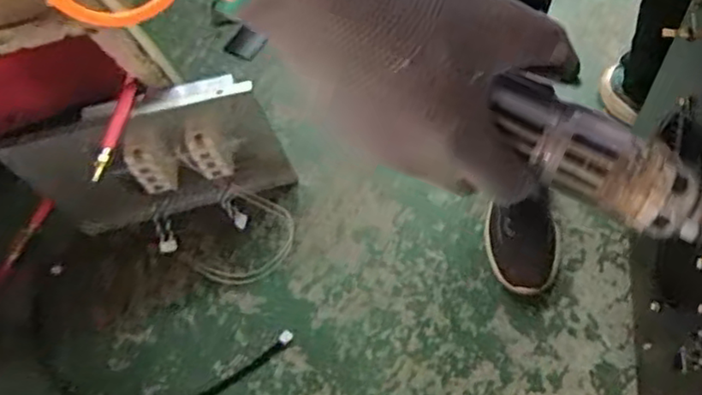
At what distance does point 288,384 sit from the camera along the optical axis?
0.952m

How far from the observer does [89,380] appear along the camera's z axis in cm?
100.4

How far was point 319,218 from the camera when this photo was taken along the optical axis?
1051 mm

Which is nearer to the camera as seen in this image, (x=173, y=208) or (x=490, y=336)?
(x=490, y=336)

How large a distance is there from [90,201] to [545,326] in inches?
28.46

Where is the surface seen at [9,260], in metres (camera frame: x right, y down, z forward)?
(-0.484, 0.085, 1.079)

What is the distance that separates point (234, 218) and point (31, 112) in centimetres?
40.3

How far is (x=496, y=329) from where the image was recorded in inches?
36.48

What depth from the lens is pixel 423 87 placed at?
0.252 meters

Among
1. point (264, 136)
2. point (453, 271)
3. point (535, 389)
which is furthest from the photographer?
point (264, 136)

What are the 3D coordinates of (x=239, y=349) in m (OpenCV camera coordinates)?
(-0.147, 0.210, 0.983)

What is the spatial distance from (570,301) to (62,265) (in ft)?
2.485

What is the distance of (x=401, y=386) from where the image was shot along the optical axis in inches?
36.36

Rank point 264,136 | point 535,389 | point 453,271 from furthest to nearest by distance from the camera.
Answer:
point 264,136
point 453,271
point 535,389

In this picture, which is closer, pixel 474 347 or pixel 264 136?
pixel 474 347

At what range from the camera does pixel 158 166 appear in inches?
38.07

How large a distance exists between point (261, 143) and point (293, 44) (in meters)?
0.834

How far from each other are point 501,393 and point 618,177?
0.689 meters

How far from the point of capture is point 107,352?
3.347 ft

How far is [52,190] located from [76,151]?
138mm

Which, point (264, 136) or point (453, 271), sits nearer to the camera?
point (453, 271)

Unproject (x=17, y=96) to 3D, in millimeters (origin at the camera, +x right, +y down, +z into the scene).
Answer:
(-502, -163, 1114)

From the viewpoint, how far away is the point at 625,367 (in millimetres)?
876
